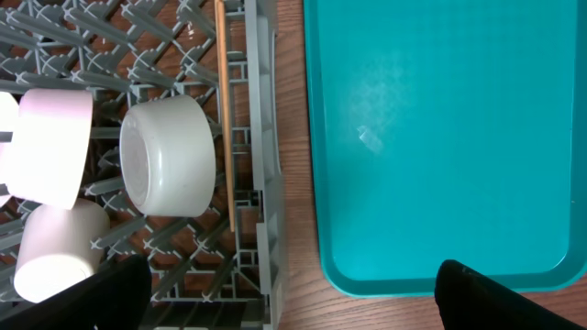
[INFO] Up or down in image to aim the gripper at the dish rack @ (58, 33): up
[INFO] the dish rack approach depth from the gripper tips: 10.4 in
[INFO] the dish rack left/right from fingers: left: 9.6 in
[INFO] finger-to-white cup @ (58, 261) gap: 10.5 in
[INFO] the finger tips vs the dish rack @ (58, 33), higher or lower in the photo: lower
